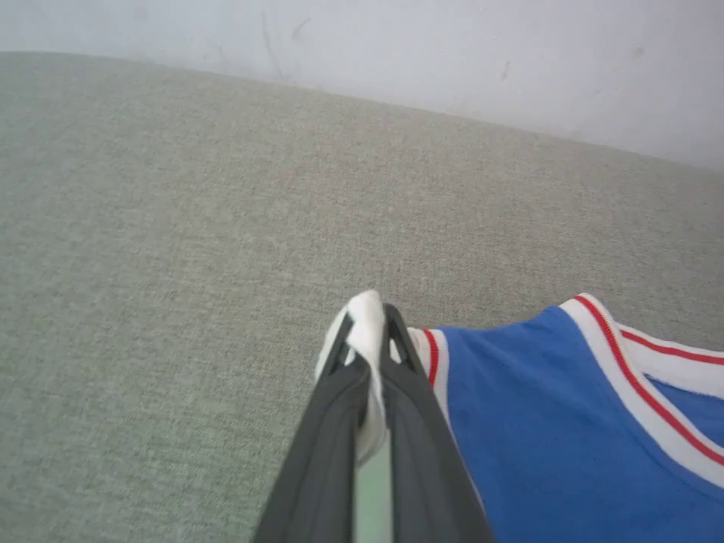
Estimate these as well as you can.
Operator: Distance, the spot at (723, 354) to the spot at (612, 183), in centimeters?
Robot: 15.2 cm
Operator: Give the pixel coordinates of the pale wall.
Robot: (509, 60)
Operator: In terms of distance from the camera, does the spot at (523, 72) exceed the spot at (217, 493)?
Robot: yep
